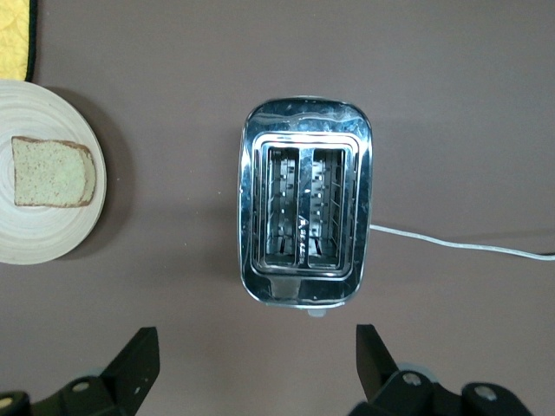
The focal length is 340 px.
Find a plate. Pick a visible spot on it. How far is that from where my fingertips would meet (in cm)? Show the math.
Where the fingertips would meet: pixel (257, 331), depth ≈ 16.4 cm
Plate: pixel (37, 234), depth ≈ 57.1 cm
Forward = object depth − fingertip depth = 57.1 − 16.4 = 40.7 cm
Right of the fingertips ≈ -40.5 cm
Down from the fingertips ≈ -1.7 cm
Distance = √(forward² + right² + down²) = √(40.7² + (-40.5)² + (-1.7)²) = 57.4 cm
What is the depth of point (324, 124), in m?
0.369
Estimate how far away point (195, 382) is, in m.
0.616
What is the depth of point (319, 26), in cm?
52.6
